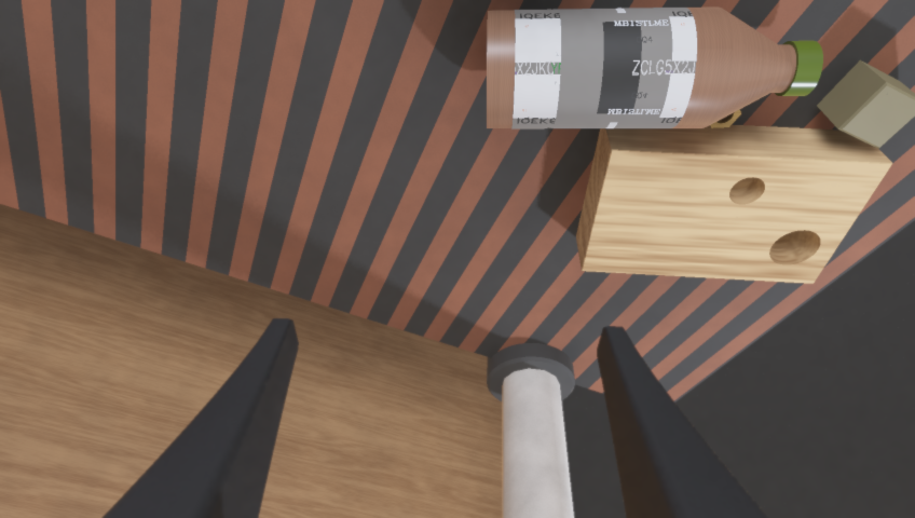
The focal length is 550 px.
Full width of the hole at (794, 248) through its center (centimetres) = 3.3
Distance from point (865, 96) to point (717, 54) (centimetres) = 11.7
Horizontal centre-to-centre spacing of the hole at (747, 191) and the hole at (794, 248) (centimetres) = 6.9
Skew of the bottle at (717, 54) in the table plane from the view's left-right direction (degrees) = 2
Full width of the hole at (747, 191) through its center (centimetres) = 2.2
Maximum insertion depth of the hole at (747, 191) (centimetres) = 1.7
